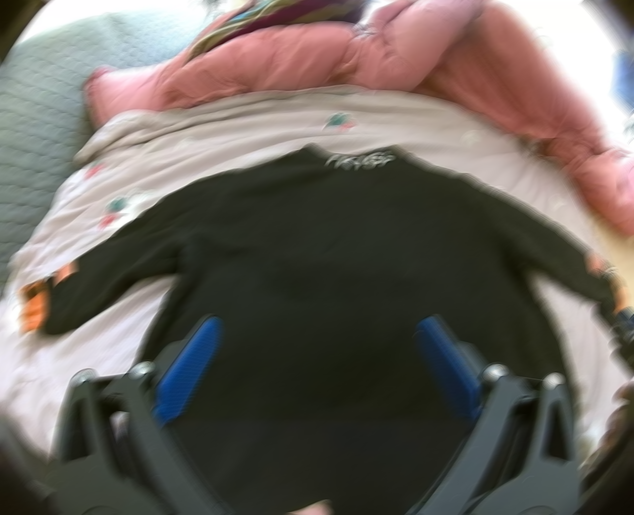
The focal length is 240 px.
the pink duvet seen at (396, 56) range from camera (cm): 38
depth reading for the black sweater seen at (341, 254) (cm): 24
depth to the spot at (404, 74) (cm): 40
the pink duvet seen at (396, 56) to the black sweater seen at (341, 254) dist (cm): 47
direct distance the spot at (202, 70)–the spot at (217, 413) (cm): 61
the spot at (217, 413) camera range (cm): 14
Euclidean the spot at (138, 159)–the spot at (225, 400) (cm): 50
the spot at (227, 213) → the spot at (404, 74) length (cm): 47
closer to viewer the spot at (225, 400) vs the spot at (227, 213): spot at (225, 400)
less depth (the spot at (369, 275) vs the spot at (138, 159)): spot at (369, 275)
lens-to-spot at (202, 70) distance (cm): 39
